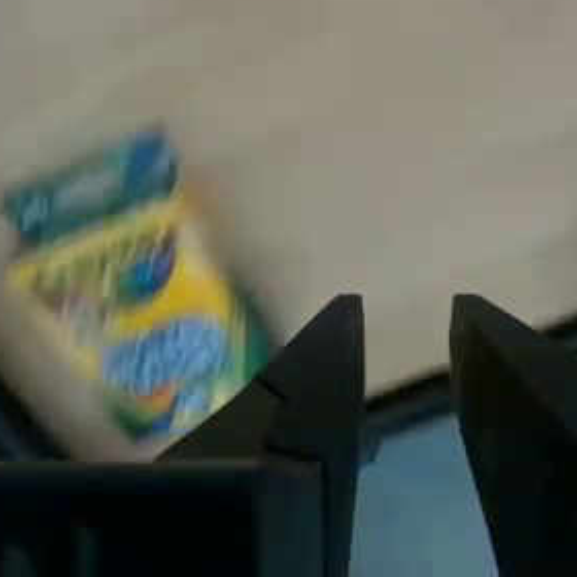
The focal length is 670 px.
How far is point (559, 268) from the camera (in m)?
0.298
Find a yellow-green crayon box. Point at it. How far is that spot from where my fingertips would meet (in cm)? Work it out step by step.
Where the fingertips would meet: pixel (401, 330), depth: about 11.0 cm
Yellow-green crayon box: pixel (118, 299), depth: about 25.3 cm
Ahead = object depth - fingertip depth = 25.3 - 11.0 = 14.3 cm
Right of the fingertips: about -9.4 cm
Down from the fingertips: about 1.4 cm
Distance = sqrt(ahead^2 + right^2 + down^2) = sqrt(14.3^2 + (-9.4)^2 + 1.4^2) = 17.2 cm
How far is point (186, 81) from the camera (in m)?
0.246
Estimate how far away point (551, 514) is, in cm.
6.2
